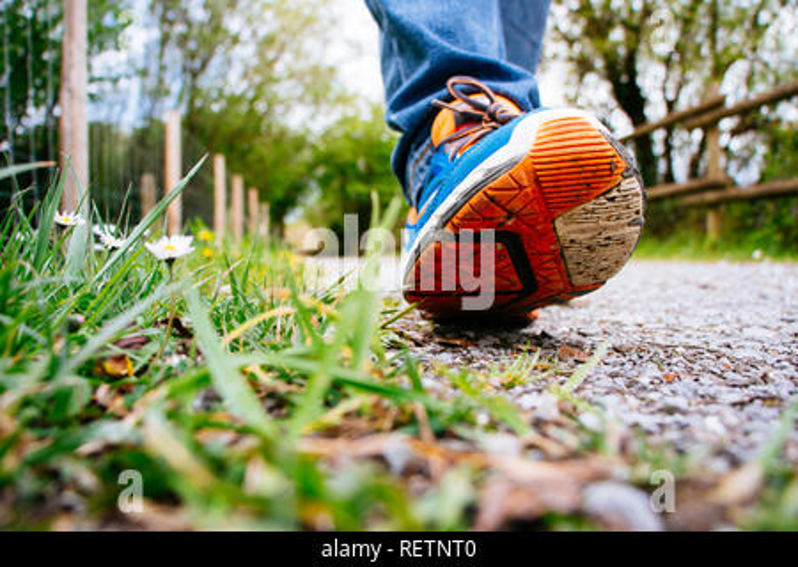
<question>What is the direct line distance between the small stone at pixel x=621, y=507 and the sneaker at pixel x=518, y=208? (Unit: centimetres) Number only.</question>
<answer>17.3</answer>
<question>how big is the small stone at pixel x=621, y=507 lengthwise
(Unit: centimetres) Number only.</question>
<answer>2.4</answer>
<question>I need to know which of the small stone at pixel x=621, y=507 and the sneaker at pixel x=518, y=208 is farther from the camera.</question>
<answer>sneaker</answer>
